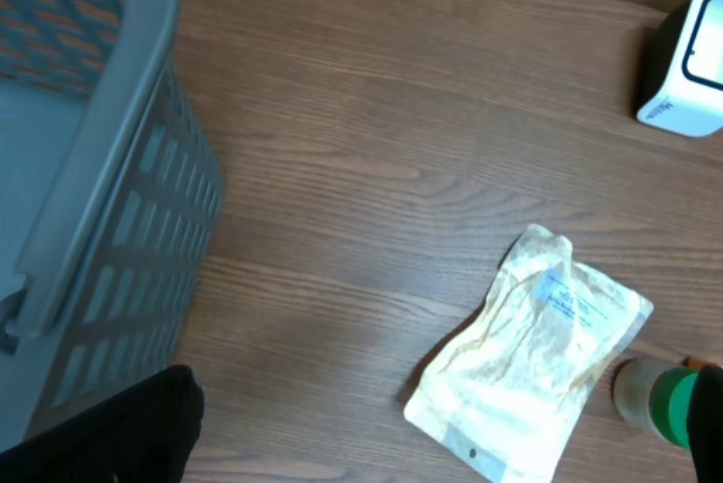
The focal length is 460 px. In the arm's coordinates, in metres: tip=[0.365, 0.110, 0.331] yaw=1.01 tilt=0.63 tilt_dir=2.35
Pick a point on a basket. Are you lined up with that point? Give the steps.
Basket: at (99, 172)
Where the gripper would land if lowered vertically: (360, 323)
Offset right in the image ≈ -0.102 m
Offset up in the image ≈ 0.062 m
Image right, in the arm's axes = (cos(yaw), sin(yaw)) = (cos(1.01), sin(1.01)) = (0.532, 0.847)
Image up, in the arm's axes = (-sin(yaw), cos(yaw)) = (-0.847, 0.532)
Move = offset right × image right + offset up × image up = -0.102 × (0.532, 0.847) + 0.062 × (-0.847, 0.532) = (-0.107, -0.053) m
New position = tip + move = (0.365, 0.110) + (-0.107, -0.053) = (0.258, 0.057) m
Distance to move = √((-0.107)² + (-0.053)²) = 0.119 m
Lined up (within 0.02 m)? 0.119 ≥ 0.02, so no
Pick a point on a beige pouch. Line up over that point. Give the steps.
Beige pouch: at (508, 382)
Where the gripper would land if lowered vertically: (360, 323)
Offset right in the image ≈ 0.133 m
Offset up in the image ≈ -0.050 m
Image right, in the arm's axes = (cos(yaw), sin(yaw)) = (cos(1.01), sin(1.01)) = (0.532, 0.847)
Image up, in the arm's axes = (-sin(yaw), cos(yaw)) = (-0.847, 0.532)
Move = offset right × image right + offset up × image up = 0.133 × (0.532, 0.847) + (-0.050) × (-0.847, 0.532) = (0.113, 0.086) m
New position = tip + move = (0.365, 0.110) + (0.113, 0.086) = (0.478, 0.196) m
Distance to move = √(0.113² + 0.086²) = 0.142 m
Lined up before moving (within 0.02 m)? 0.142 ≥ 0.02, so no
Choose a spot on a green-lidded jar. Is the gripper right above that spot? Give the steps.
Green-lidded jar: at (642, 396)
Where the gripper would land if lowered vertically: (360, 323)
Offset right in the image ≈ 0.245 m
Offset up in the image ≈ -0.060 m
Image right, in the arm's axes = (cos(yaw), sin(yaw)) = (cos(1.01), sin(1.01)) = (0.532, 0.847)
Image up, in the arm's axes = (-sin(yaw), cos(yaw)) = (-0.847, 0.532)
Move = offset right × image right + offset up × image up = 0.245 × (0.532, 0.847) + (-0.060) × (-0.847, 0.532) = (0.181, 0.176) m
New position = tip + move = (0.365, 0.110) + (0.181, 0.176) = (0.546, 0.286) m
Distance to move = √(0.181² + 0.176²) = 0.252 m
Lined up (within 0.02 m)? 0.252 ≥ 0.02, so no
